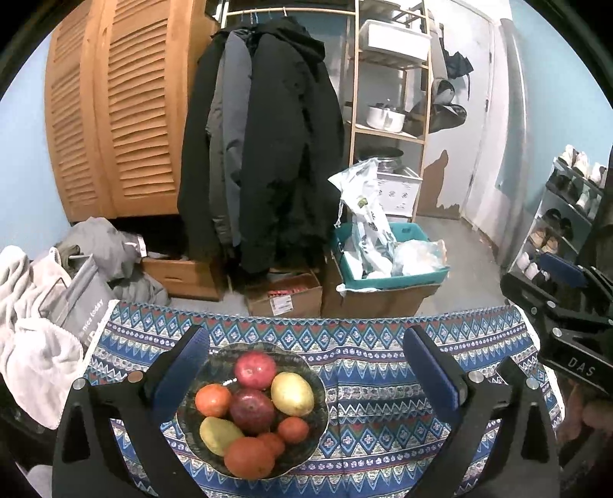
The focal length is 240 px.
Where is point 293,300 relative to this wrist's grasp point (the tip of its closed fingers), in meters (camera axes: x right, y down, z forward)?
(-0.039, 0.113, 0.692)

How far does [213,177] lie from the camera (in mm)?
551

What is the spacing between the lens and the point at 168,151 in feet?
1.85

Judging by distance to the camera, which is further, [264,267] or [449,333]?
[264,267]

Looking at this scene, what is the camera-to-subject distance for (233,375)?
14.64 inches

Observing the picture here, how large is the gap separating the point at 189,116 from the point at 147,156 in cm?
20.6

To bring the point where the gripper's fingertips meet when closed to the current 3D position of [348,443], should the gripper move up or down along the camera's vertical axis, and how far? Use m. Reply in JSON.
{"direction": "down", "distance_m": 0.239}

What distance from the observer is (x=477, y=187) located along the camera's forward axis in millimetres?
1503

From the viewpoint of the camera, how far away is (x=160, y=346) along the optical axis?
40.1 cm

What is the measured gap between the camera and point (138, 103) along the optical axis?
45.3 centimetres

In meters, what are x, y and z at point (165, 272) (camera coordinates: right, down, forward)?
(-0.573, 0.057, 0.845)

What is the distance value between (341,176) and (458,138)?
1.51m

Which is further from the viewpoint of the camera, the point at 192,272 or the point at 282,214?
the point at 192,272

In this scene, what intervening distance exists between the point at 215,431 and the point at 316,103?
741 mm

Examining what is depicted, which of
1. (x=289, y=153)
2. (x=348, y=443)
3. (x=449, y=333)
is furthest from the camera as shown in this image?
(x=289, y=153)

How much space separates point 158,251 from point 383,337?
910 millimetres

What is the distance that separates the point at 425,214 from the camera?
69.35 inches

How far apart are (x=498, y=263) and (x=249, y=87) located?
1806 millimetres

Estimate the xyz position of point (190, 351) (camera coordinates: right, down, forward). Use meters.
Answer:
(-0.049, 0.040, 0.087)

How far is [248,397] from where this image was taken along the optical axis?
0.30 m

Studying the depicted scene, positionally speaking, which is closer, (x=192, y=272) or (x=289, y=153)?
(x=289, y=153)

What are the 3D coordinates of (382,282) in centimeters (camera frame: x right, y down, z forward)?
(21.5, 6.8, 62.3)

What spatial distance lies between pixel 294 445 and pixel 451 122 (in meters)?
1.09

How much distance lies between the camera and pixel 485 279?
1.16 m

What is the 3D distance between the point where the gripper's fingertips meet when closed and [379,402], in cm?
31.8

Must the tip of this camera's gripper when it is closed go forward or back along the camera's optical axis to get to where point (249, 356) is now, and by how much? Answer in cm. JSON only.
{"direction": "forward", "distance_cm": 21.7}

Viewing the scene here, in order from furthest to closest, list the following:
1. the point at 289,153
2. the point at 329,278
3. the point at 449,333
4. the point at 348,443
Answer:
the point at 329,278 > the point at 289,153 > the point at 449,333 > the point at 348,443
